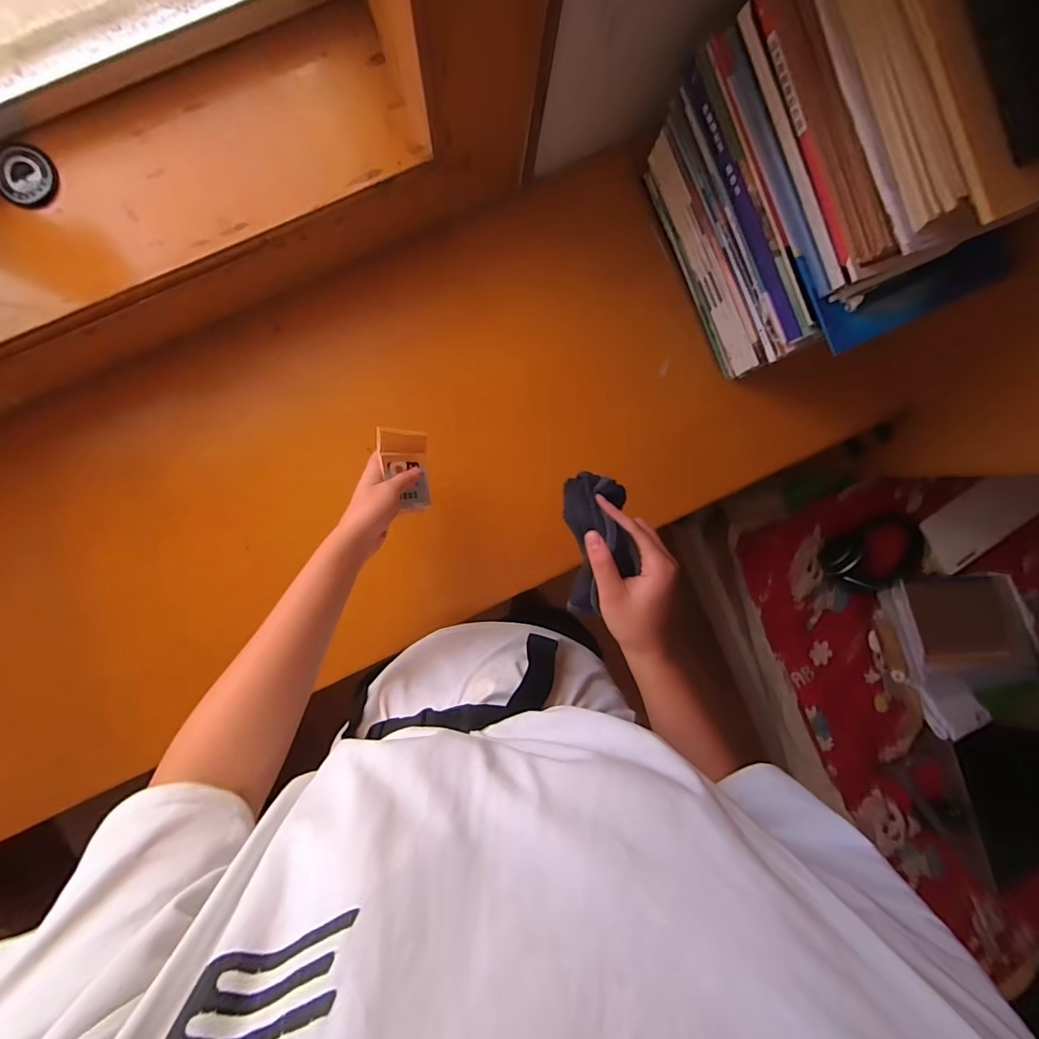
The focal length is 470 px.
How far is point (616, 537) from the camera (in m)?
0.388
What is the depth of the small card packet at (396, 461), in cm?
52.3
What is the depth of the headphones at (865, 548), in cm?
92.7
